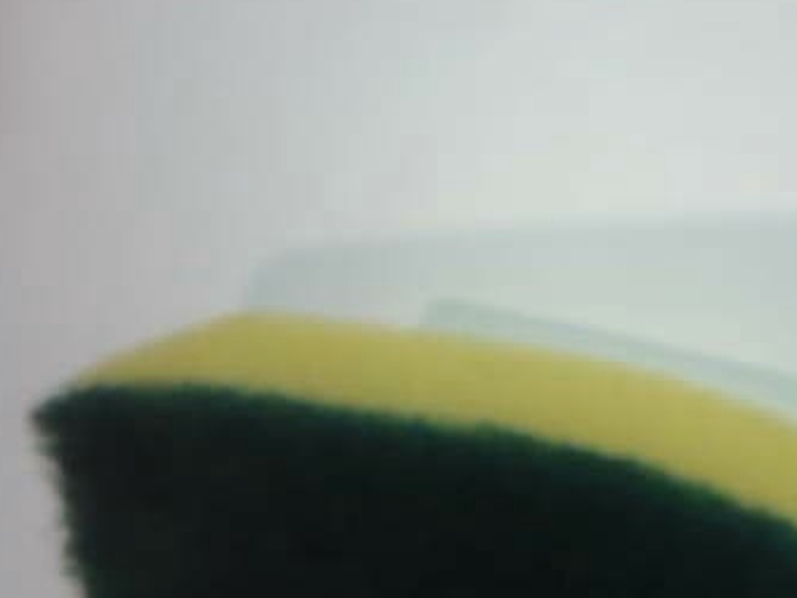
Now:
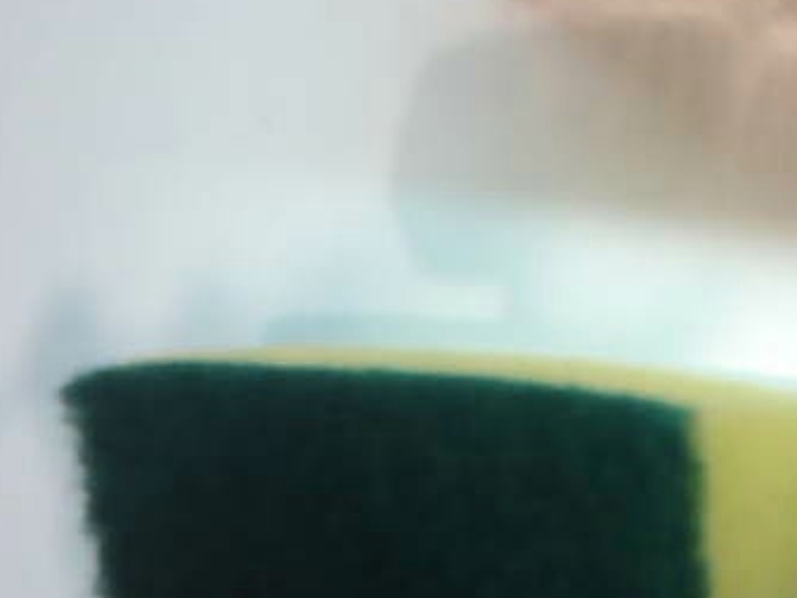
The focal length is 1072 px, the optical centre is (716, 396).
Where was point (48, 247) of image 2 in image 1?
out of view
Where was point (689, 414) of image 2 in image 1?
moved
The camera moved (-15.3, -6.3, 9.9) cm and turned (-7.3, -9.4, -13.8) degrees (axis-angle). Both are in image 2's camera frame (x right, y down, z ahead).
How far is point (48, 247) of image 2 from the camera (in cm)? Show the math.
In image 1: out of view, so can't triangulate
Depth by eye ≈ 16.8 cm
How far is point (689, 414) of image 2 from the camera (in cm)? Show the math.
In image 1: it moved, so can't triangulate
Depth by eye ≈ 8.6 cm
